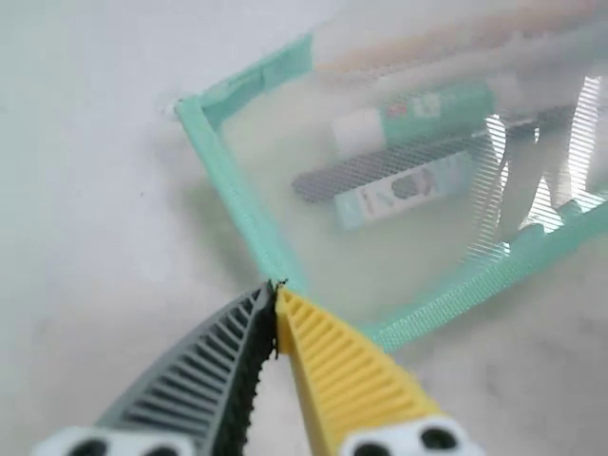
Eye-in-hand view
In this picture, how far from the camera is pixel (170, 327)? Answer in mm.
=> 206
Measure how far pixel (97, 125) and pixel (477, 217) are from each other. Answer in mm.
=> 207
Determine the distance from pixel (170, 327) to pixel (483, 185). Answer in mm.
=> 162
